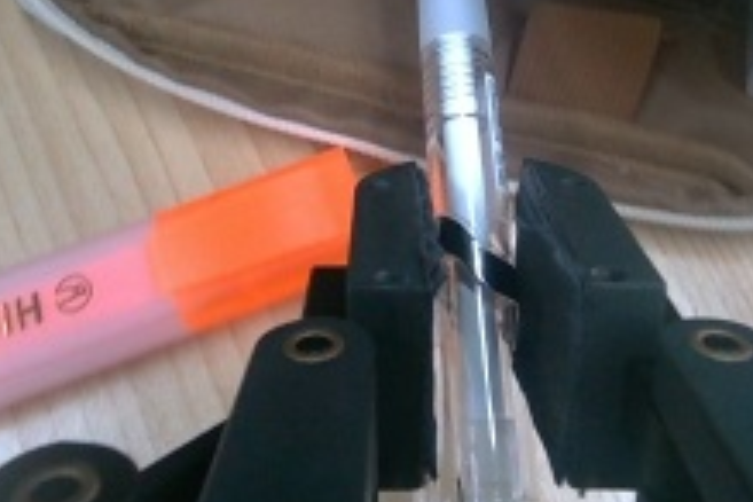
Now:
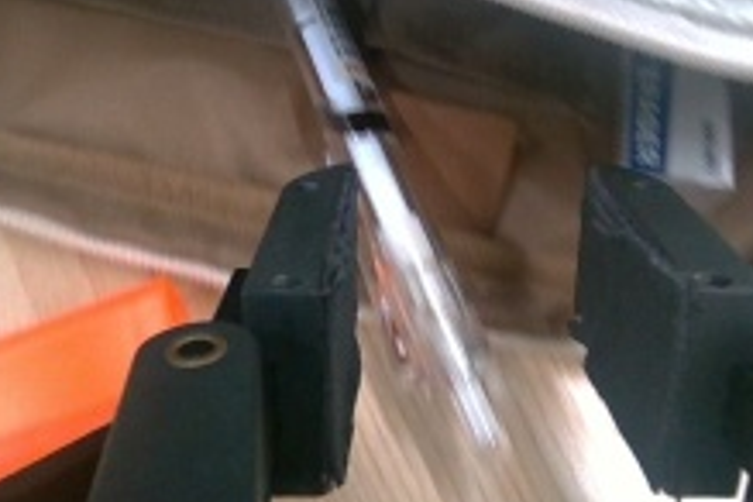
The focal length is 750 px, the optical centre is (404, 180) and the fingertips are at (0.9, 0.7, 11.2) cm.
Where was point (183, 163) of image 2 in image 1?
[349, 53]
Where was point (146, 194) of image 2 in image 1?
[313, 79]
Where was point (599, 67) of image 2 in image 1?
out of view
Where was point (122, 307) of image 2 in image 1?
[288, 178]
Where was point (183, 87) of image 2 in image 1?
out of view
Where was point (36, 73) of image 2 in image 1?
out of view
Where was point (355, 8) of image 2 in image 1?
out of view
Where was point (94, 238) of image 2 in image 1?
[267, 115]
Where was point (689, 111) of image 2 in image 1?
out of view
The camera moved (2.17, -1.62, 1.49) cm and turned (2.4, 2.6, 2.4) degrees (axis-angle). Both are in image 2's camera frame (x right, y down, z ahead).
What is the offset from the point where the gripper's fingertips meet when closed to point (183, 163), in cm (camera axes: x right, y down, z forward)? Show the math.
In image 1: (349, 53)
Lens distortion: small
With the camera's turn undone = (349, 53) rotated by (-2.4, -2.6, -2.4) degrees = (310, 88)
Parallax in x = 310 − 183 = 127 px
Pixels from centre = 310 − 404 = -94 px
Depth = (focal length × move right − pixels from centre × move ahead) / parallax = (750 × 2.17 − (-94) × 1.49) / 127 = (1627.5 − (-140.06)) / 127 = 1767.56 / 127 = 13.9 cm
Right of the camera = (x − centre x) × depth / focal length = (183 − 404) × 13.9 / 750 = -4.1 cm
Down from the camera = (y − centre y) × depth / focal length = (163 − 180) × 13.9 / 750 = -0.3 cm
From the fingertips = (right, down, depth) − fingertips = (-4.1, -0.3, 13.9) − (0.9, 0.7, 11.2) = (-5.0, -1.0, 2.7) cm
Between the fingers? no
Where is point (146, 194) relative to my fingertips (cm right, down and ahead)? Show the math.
In image 1: (313, 79)
Lens distortion: small
With the camera's turn undone = (313, 79) rotated by (-2.4, -2.6, -2.4) degrees = (275, 115)
Parallax in x = 275 − 146 = 129 px
Pixels from centre = 275 − 404 = -129 px
Depth = (focal length × move right − pixels from centre × move ahead) / parallax = (750 × 2.17 − (-129) × 1.49) / 129 = (1627.5 − (-192.21)) / 129 = 1819.71 / 129 = 14.1 cm
Right of the camera = (x − centre x) × depth / focal length = (146 − 404) × 14.1 / 750 = -4.9 cm
Down from the camera = (y − centre y) × depth / focal length = (194 − 180) × 14.1 / 750 = 0.3 cm
From the fingertips = (right, down, depth) − fingertips = (-4.9, 0.3, 14.1) − (0.9, 0.7, 11.2) = (-5.8, -0.4, 2.9) cm
Between the fingers? no
